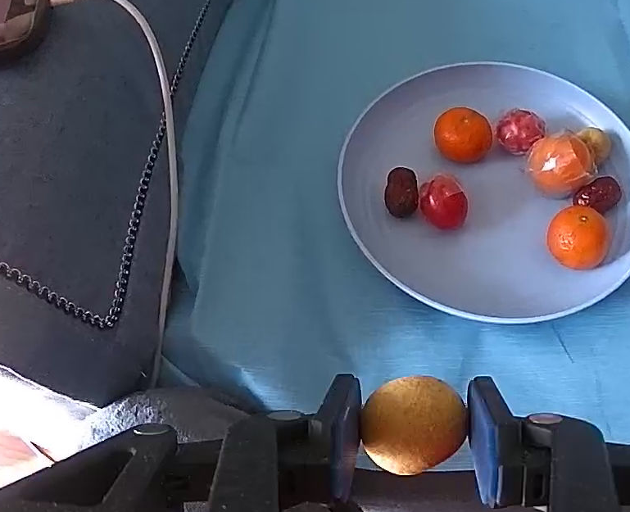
Relative to the camera, point (205, 56) sits at a depth of 45.8 centimetres.
Seen from the camera, point (567, 337) lies at a depth of 32.3 centimetres.
The z-distance from the camera to point (233, 169) is 39.5 centimetres.
The camera sees point (457, 256) at a depth of 35.4 centimetres.
Going straight from point (205, 56) to point (338, 239) covers 19.9 centimetres.
Along the camera's viewing axis, point (178, 312) is 34.9 centimetres out.
The image puts point (496, 107) at a depth of 40.0 centimetres.
Between point (178, 312) and point (567, 337), the distance is 22.4 centimetres.
